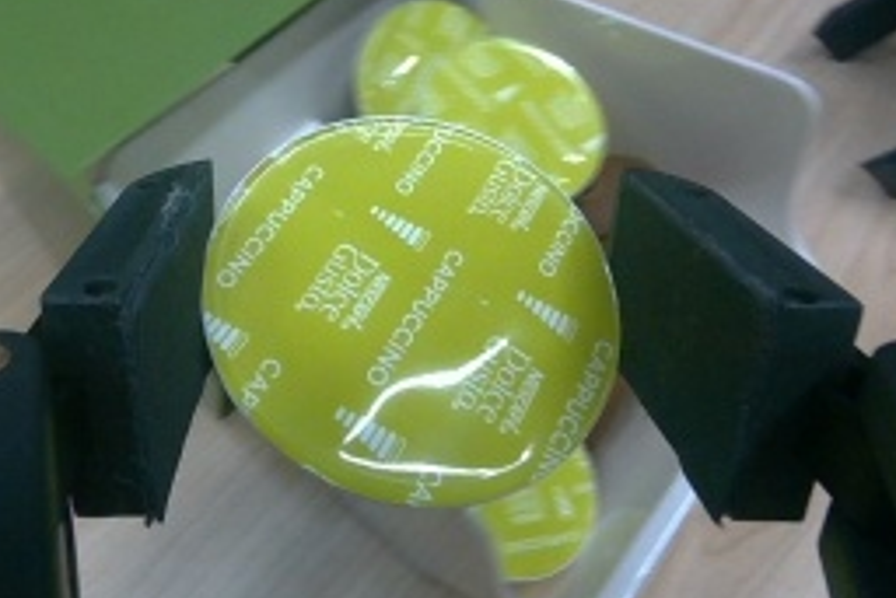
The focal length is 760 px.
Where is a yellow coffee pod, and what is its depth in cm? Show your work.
Pixel: (411, 326)
Opposite edges: (204, 311), (614, 311)
Apparent size = 614 - 204 = 410 px
Actual size ≈ 4.6 cm
Distance = focal length × actual size / apparent size = 760 × 4.6 / 410 = 8.5 cm
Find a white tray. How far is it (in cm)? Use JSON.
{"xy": [712, 117], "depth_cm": 20.7}
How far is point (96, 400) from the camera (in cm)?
7.0
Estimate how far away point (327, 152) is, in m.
0.09
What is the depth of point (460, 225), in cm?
8.9
